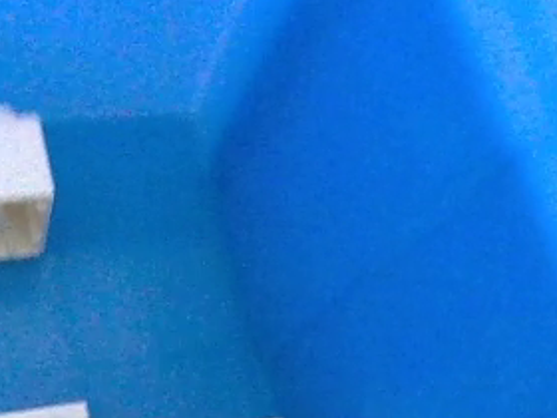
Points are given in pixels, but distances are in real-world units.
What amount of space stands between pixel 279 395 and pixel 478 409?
0.255ft

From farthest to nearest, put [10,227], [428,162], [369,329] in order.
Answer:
[10,227] → [369,329] → [428,162]

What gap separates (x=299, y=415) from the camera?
0.591 feet

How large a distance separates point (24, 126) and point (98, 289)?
4.3 cm

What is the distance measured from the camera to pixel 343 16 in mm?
151

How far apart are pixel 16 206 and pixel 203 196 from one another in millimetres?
53

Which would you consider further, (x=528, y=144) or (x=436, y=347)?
(x=436, y=347)

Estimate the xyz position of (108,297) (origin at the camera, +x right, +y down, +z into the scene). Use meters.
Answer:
(-0.041, 0.022, 0.192)

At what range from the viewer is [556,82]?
113 millimetres

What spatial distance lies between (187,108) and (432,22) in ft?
0.344

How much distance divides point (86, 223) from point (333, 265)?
70 mm

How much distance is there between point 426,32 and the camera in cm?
12.8

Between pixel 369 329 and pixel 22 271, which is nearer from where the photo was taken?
pixel 369 329

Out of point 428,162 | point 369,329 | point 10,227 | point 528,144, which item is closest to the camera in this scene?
point 528,144

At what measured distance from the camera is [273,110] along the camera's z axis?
182mm

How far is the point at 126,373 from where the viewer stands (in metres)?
0.185

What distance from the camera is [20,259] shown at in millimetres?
189

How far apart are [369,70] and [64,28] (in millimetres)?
78

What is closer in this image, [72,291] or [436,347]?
[436,347]

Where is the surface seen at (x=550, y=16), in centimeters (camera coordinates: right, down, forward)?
(4.1, -2.9, 11.9)

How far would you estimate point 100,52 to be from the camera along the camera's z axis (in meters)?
0.194

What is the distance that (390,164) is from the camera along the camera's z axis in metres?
0.140

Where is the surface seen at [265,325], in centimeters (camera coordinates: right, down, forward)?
(-0.3, 2.9, 19.2)
